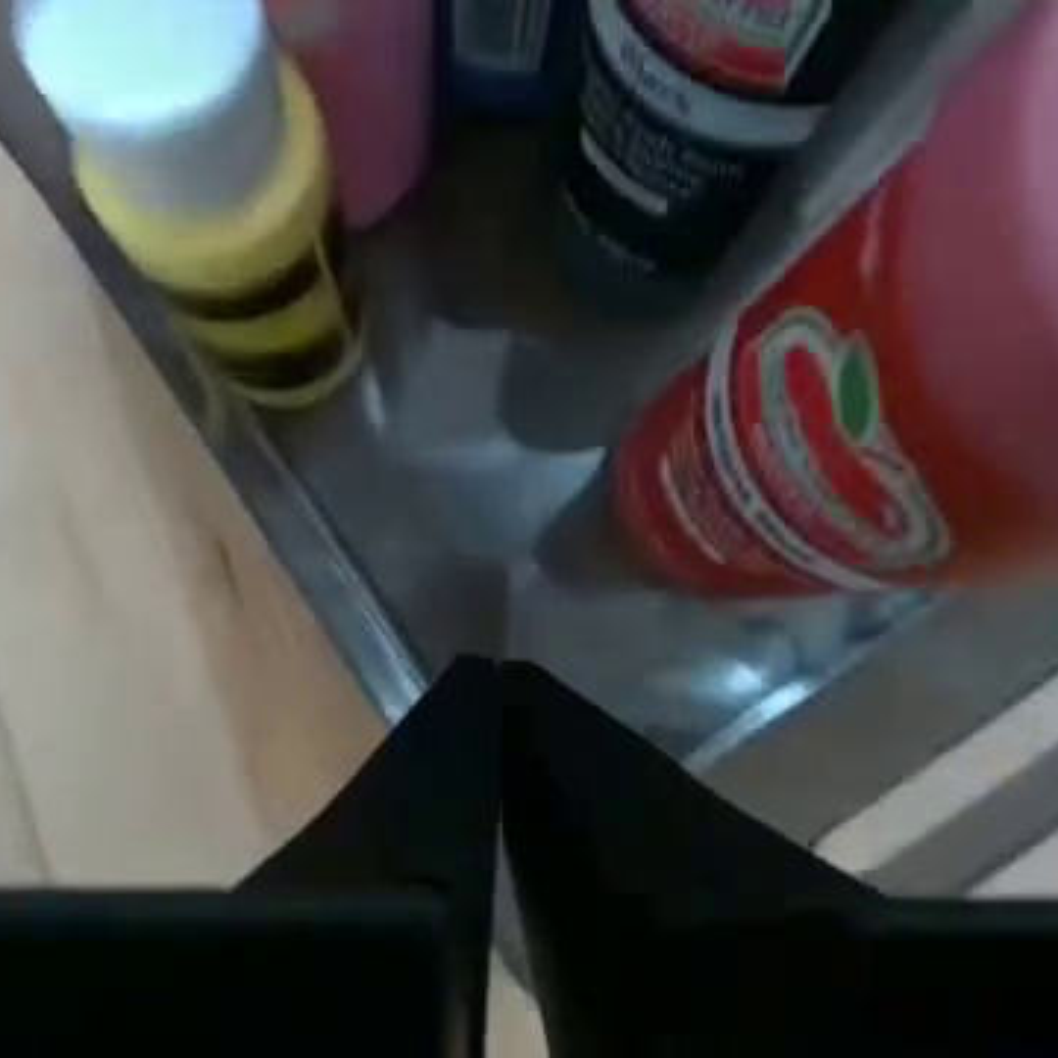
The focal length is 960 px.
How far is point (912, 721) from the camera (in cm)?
19.2
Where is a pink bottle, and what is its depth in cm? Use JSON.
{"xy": [360, 42], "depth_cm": 14.6}
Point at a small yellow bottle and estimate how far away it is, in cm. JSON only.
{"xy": [177, 92], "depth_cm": 10.5}
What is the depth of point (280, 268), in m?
0.137
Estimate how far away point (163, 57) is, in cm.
10.6
